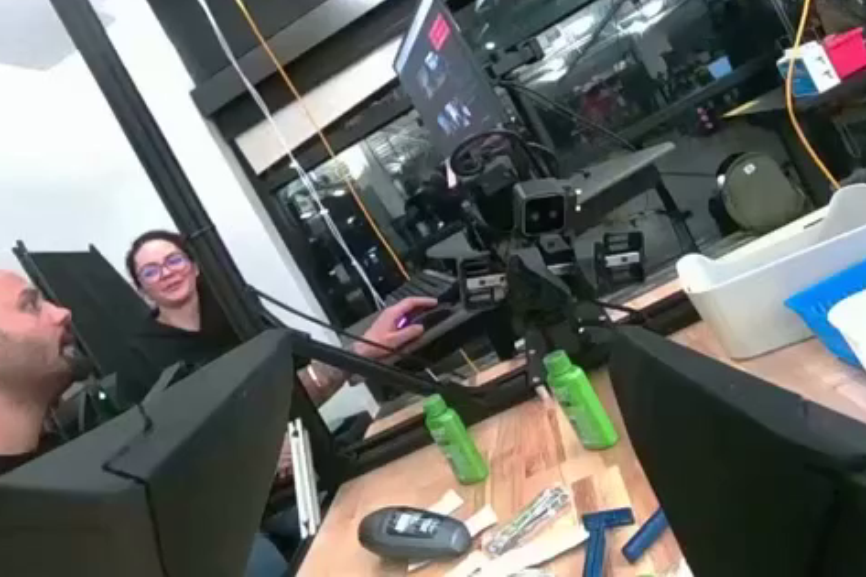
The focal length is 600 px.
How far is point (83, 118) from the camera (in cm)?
314.3
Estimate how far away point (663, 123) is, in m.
3.553
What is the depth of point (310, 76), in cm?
361.0
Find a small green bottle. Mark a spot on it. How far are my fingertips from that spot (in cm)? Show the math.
Where the fingertips would meet: pixel (465, 350), depth ≈ 10.9 cm
Small green bottle: pixel (443, 424), depth ≈ 61.2 cm
Ahead = object depth - fingertip depth = 61.2 - 10.9 = 50.3 cm
Right of the fingertips ≈ 2.7 cm
Down from the fingertips ≈ 16.2 cm
Total distance = √(ahead² + right² + down²) = √(50.3² + 2.7² + 16.2²) = 52.9 cm
